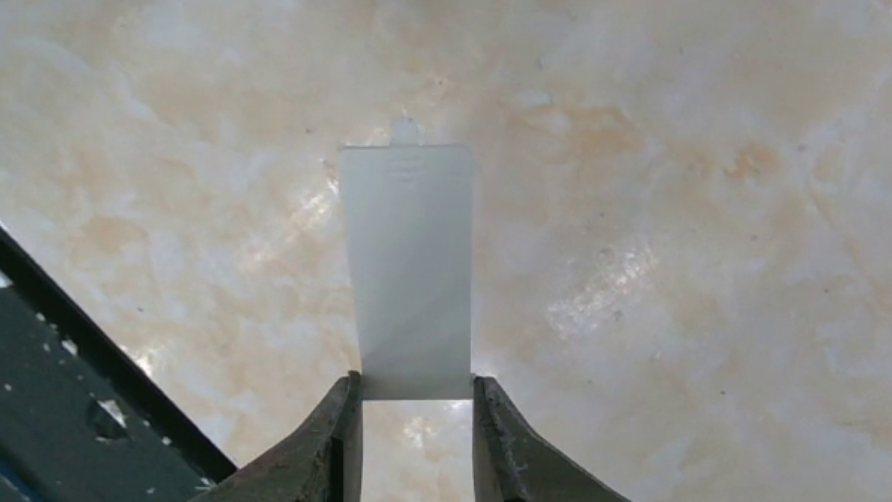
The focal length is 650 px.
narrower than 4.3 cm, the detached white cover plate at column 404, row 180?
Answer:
yes
